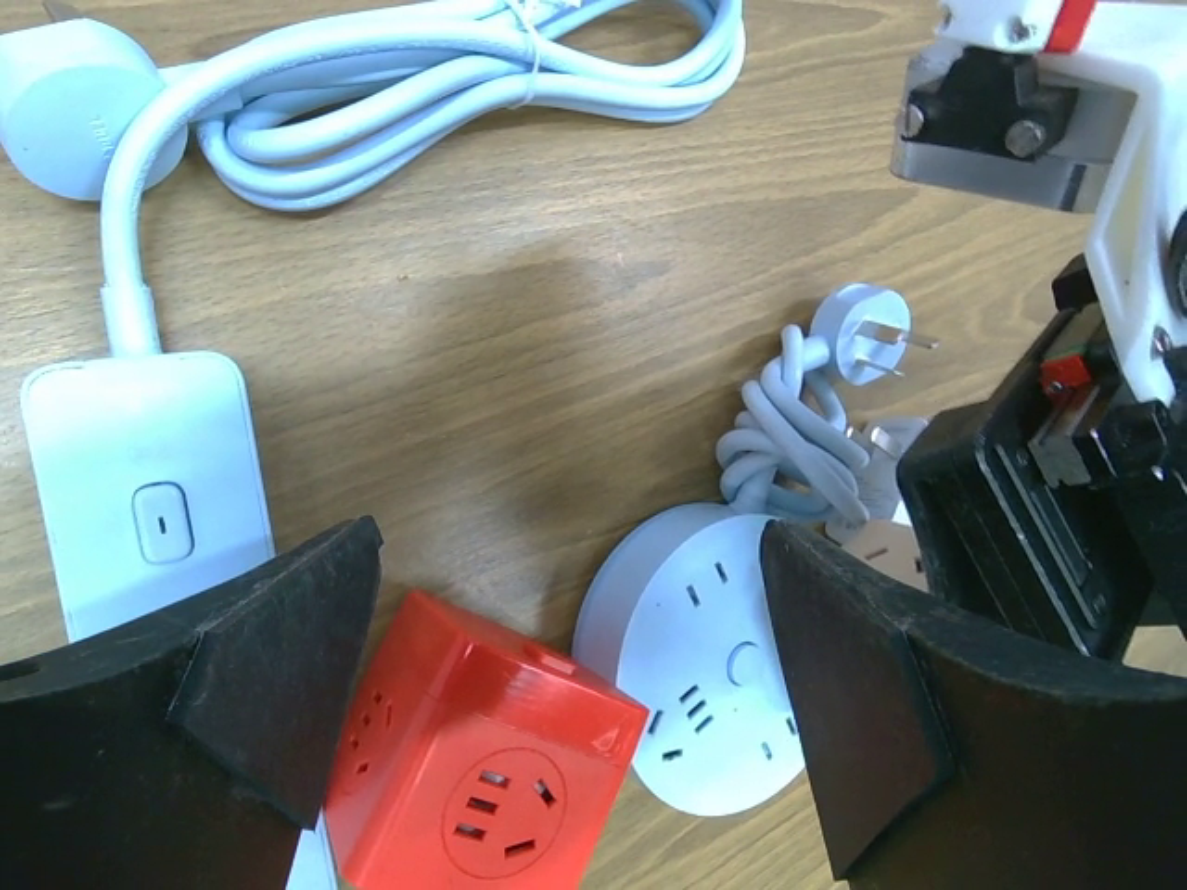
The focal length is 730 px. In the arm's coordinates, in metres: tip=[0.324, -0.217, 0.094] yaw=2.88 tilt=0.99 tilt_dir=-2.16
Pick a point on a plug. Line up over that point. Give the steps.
Plug: pixel (870, 338)
Spot straight below the gripper: (458, 515)
Gap right in the image ≈ 0.142 m
Gap up in the image ≈ 0.061 m
Image right, in the arm's axes = (cos(yaw), sin(yaw)) = (cos(2.88), sin(2.88)) = (-0.966, 0.259)
Image up, in the arm's axes = (-sin(yaw), cos(yaw)) = (-0.259, -0.966)
Move = gap right * image right + gap up * image up = 0.142 * (-0.966, 0.259) + 0.061 * (-0.259, -0.966) = (-0.153, -0.022) m
New position = tip + move = (0.324, -0.217) + (-0.153, -0.022) = (0.171, -0.239) m
Length of the move = sqrt((-0.153)^2 + (-0.022)^2) = 0.155 m
Already lined up (within 0.02 m)? 0.155 >= 0.02, so no
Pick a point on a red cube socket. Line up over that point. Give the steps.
Red cube socket: pixel (473, 781)
Spot straight below the gripper: (458, 515)
Gap right in the image ≈ -0.012 m, after correcting for the viewing angle (in raw pixels, the point is right of the landing spot)
Gap up in the image ≈ -0.058 m
Image right, in the arm's axes = (cos(yaw), sin(yaw)) = (cos(2.88), sin(2.88)) = (-0.966, 0.259)
Image up, in the arm's axes = (-sin(yaw), cos(yaw)) = (-0.259, -0.966)
Move = gap right * image right + gap up * image up = -0.012 * (-0.966, 0.259) + (-0.058) * (-0.259, -0.966) = (0.027, 0.053) m
New position = tip + move = (0.324, -0.217) + (0.027, 0.053) = (0.351, -0.164) m
Length of the move = sqrt(0.027^2 + 0.053^2) = 0.059 m
Already lined up (within 0.02 m)? 0.059 >= 0.02, so no
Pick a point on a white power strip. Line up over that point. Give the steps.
White power strip: pixel (140, 490)
Spot straight below the gripper: (458, 515)
Gap right in the image ≈ -0.081 m
Gap up in the image ≈ 0.009 m
Image right, in the arm's axes = (cos(yaw), sin(yaw)) = (cos(2.88), sin(2.88)) = (-0.966, 0.259)
Image up, in the arm's axes = (-sin(yaw), cos(yaw)) = (-0.259, -0.966)
Move = gap right * image right + gap up * image up = -0.081 * (-0.966, 0.259) + 0.009 * (-0.259, -0.966) = (0.076, -0.030) m
New position = tip + move = (0.324, -0.217) + (0.076, -0.030) = (0.400, -0.247) m
Length of the move = sqrt(0.076^2 + (-0.030)^2) = 0.082 m
Already lined up (within 0.02 m)? 0.082 >= 0.02, so no
